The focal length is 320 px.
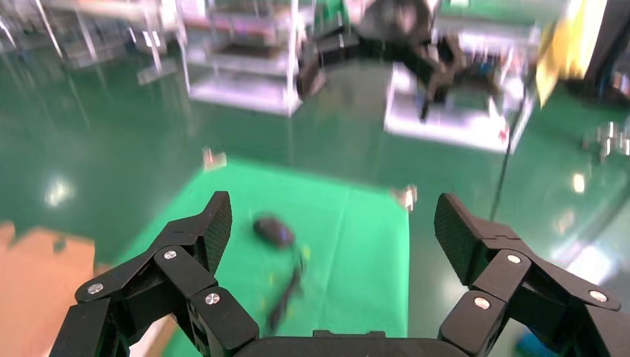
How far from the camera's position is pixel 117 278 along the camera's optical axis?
0.096 meters

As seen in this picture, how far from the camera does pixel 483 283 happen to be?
0.092 metres

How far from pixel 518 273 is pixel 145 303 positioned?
0.114m

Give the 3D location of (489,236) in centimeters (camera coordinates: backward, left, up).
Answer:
(-12.1, -6.5, -2.0)

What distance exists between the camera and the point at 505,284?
0.092m

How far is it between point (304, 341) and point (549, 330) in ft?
0.258

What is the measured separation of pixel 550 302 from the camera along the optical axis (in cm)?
9.4

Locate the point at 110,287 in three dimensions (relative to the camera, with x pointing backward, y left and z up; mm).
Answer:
(-92, 59, -30)

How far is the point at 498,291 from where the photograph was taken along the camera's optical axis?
0.089 metres

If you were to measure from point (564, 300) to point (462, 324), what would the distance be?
4.1cm

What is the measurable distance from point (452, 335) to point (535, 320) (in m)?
0.046

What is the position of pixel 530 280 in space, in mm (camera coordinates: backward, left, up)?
(-103, -69, -31)

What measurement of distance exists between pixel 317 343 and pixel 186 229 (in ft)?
0.245

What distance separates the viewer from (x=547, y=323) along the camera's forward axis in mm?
97

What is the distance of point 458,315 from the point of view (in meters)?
0.080

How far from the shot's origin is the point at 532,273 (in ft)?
0.343

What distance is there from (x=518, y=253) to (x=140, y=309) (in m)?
0.123

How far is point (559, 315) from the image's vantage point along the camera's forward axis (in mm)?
94
